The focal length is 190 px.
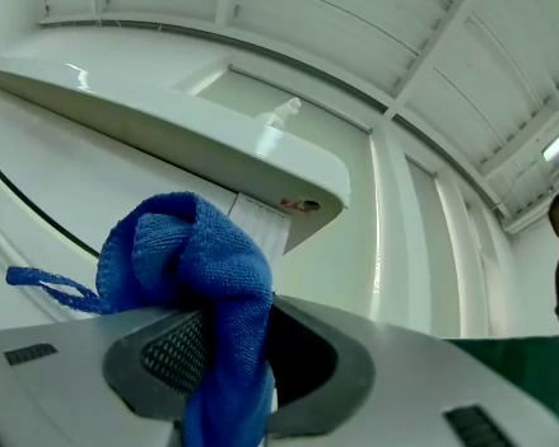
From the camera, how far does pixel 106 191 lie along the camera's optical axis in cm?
11.2

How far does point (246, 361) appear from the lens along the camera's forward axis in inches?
3.44

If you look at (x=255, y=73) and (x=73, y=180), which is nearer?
(x=73, y=180)

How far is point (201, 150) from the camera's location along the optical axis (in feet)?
0.424

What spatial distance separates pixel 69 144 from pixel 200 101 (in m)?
0.139

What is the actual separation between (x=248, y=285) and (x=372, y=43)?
2.413m

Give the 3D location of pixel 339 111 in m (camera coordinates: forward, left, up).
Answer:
(1.871, -0.684, 1.181)

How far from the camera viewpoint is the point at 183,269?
0.237 ft

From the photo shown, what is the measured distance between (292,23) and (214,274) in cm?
236.6

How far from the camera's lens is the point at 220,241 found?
7.9 centimetres

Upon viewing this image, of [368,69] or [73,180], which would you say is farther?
[368,69]

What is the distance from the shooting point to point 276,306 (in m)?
0.091

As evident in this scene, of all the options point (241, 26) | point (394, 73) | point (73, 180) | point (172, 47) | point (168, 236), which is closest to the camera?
point (168, 236)

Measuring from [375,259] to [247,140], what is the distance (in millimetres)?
1288

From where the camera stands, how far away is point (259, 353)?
0.091 metres

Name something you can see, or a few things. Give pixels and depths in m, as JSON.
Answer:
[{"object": "blue cloth", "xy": [240, 330], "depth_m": 0.085}]

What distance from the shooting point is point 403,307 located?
0.943 m

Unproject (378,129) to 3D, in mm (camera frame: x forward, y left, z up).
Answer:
(1843, -1089, 961)
